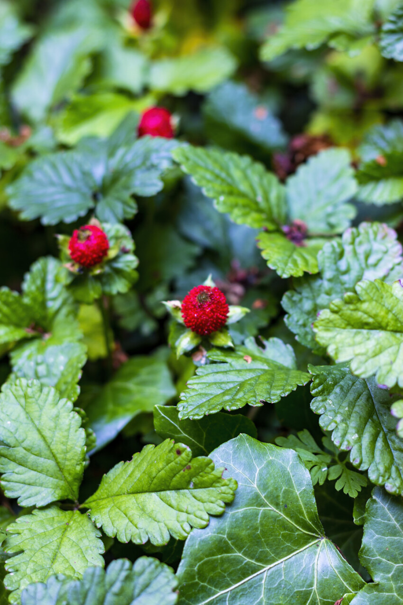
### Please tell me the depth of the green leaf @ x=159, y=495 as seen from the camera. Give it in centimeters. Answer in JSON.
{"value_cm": 16.2}

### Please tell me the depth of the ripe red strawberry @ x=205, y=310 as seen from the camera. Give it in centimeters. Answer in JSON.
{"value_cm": 17.3}

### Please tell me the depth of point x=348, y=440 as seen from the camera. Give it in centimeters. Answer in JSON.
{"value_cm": 15.9}

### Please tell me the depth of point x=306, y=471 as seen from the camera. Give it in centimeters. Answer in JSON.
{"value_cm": 16.5}

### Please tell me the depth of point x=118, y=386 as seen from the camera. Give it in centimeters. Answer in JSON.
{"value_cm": 20.8}

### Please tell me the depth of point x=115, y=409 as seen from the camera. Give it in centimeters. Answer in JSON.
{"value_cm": 19.8}

